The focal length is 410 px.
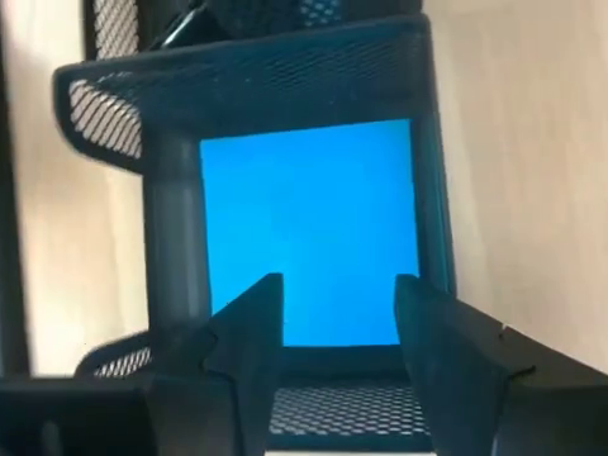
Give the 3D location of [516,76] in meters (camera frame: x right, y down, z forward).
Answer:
(0.073, -0.052, 0.141)

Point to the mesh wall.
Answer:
(340, 405)

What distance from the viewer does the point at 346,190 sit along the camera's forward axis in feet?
0.492

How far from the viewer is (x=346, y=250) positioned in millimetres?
149

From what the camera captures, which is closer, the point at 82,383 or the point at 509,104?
the point at 82,383

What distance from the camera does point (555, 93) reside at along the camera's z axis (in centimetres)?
13.8

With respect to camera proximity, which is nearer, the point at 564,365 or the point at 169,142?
the point at 564,365

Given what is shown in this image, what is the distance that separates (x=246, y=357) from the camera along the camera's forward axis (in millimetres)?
65

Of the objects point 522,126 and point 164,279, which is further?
point 164,279

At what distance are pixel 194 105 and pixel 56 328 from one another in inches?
4.37

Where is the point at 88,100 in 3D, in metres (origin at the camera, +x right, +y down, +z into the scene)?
(-0.070, -0.041, 0.135)

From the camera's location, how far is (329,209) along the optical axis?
151mm

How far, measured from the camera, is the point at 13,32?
18.7cm

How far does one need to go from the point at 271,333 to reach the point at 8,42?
19.5cm

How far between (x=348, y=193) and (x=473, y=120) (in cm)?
4.9

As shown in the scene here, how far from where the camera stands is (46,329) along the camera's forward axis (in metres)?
0.174

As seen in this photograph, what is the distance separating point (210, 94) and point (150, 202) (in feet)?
0.171

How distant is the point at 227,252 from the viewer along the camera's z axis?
0.520ft
